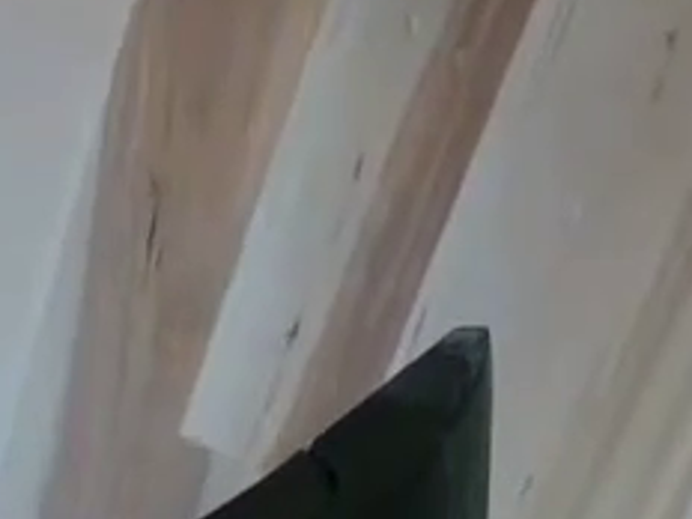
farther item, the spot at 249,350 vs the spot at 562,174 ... spot at 249,350
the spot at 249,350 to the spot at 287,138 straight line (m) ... 0.05
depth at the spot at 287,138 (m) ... 0.23
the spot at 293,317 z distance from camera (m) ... 0.24
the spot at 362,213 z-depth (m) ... 0.23
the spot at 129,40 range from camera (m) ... 0.24
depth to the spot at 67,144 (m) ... 0.25
